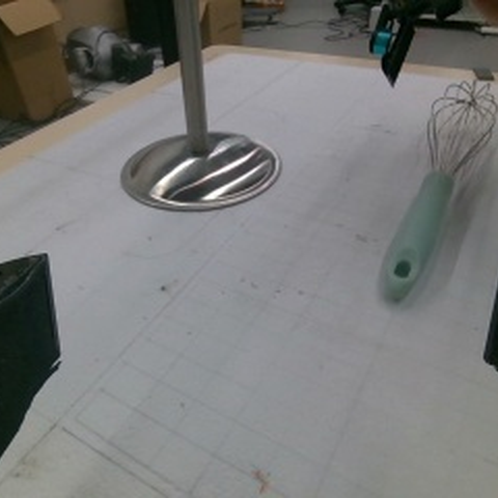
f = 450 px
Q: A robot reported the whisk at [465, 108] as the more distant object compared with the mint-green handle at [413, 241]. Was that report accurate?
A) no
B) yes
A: B)
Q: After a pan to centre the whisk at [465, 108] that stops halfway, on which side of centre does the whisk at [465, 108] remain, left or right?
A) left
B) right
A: B)
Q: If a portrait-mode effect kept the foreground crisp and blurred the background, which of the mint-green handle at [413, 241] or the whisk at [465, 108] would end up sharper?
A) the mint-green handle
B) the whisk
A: A)
